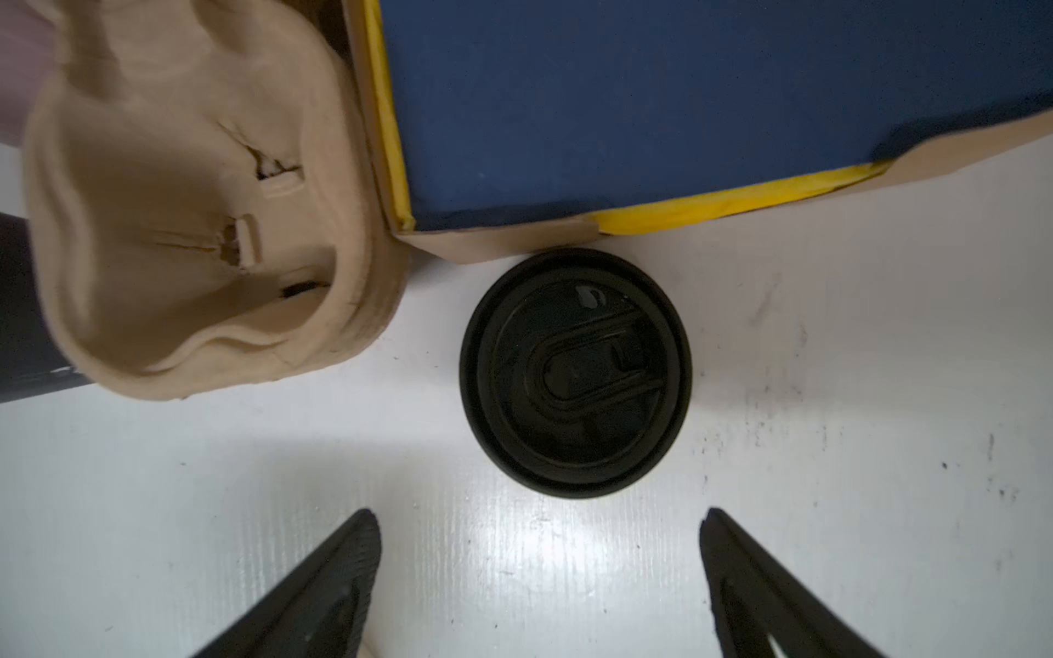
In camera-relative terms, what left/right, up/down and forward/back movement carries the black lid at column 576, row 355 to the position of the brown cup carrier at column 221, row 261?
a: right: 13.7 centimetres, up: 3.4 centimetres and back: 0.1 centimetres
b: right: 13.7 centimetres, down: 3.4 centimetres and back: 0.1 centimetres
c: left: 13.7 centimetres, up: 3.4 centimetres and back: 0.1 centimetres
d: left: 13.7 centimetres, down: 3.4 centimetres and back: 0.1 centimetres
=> c: left: 13.7 centimetres, up: 3.4 centimetres and back: 0.1 centimetres
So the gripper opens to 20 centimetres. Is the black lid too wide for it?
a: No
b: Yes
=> a: No
